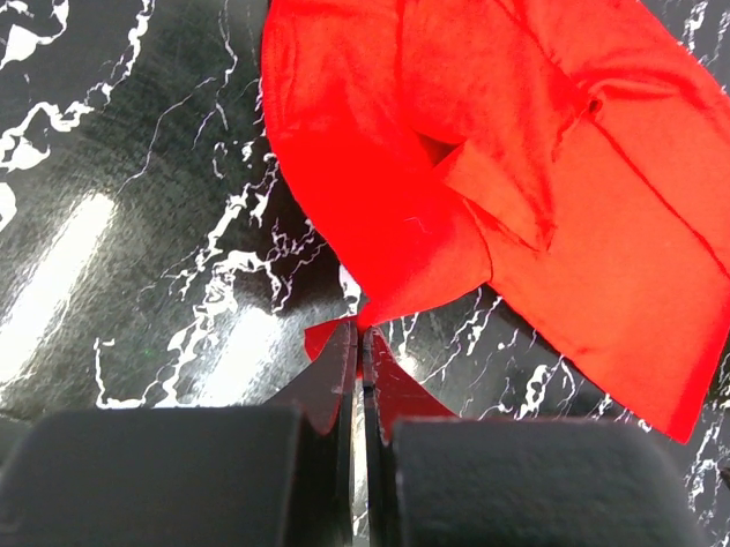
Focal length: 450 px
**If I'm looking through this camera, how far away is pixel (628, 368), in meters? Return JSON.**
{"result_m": 0.469}

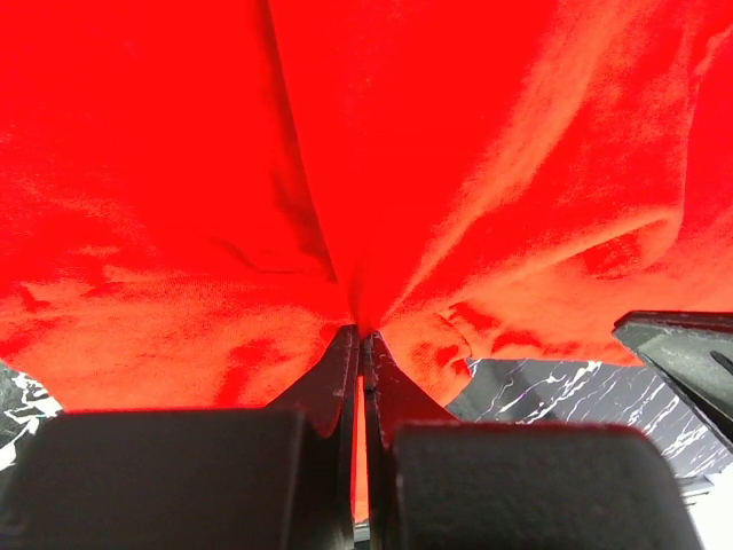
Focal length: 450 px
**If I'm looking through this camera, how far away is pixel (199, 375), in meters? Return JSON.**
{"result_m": 0.174}

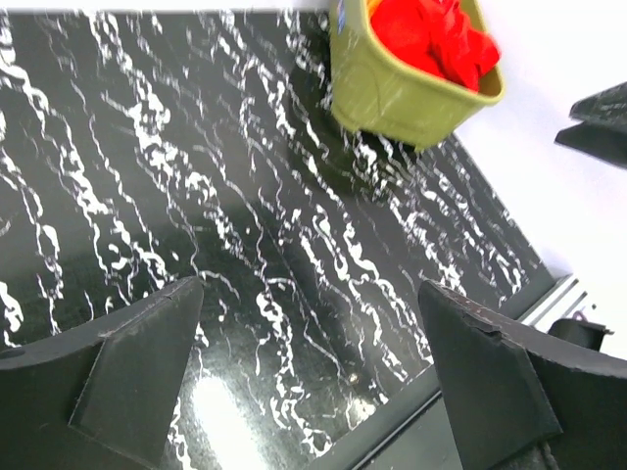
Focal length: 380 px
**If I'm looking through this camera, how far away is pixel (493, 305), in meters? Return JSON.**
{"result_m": 0.660}

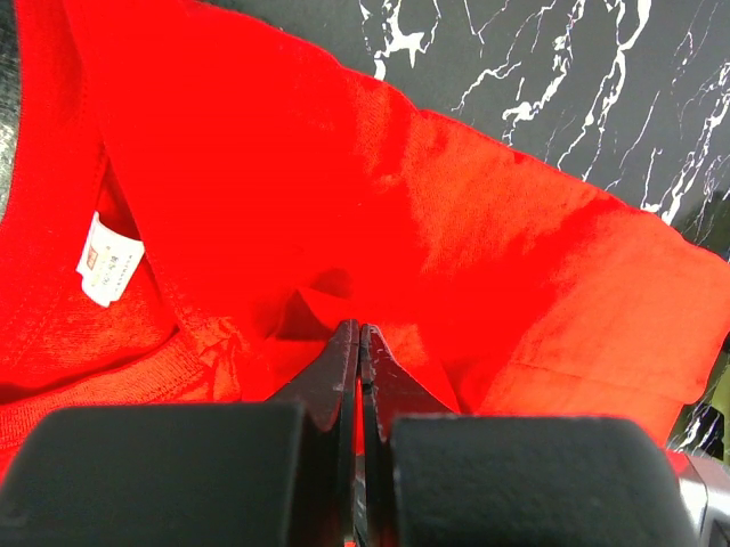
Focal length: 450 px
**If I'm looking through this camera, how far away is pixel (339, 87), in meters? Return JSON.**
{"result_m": 0.168}

